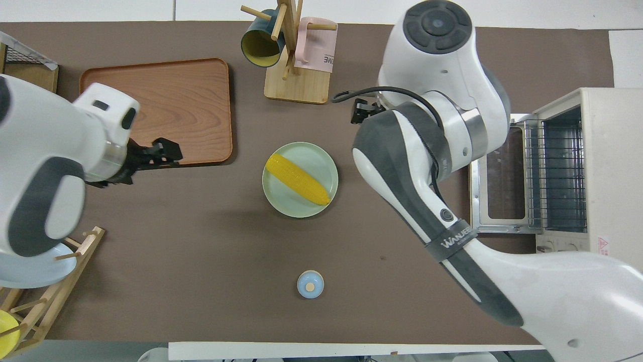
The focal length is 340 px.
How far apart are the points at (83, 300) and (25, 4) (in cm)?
77.1
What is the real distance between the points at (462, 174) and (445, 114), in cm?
53.5
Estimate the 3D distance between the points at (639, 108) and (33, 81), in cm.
134.2
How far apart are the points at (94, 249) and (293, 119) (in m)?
0.573
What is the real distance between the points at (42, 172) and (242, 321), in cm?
59.1
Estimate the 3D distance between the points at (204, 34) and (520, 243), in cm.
94.7
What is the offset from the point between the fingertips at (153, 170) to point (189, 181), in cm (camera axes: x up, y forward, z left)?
-2.1, 20.1, 1.1
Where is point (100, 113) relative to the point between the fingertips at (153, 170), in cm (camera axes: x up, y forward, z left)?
6.9, -19.4, -2.5
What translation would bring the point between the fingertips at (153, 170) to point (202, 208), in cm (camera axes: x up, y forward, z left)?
-8.8, 20.1, -2.2
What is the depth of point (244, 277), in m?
0.835
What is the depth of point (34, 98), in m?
0.332
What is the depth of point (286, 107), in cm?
87.1
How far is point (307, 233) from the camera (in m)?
0.842
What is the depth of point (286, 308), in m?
0.820
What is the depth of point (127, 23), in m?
0.886
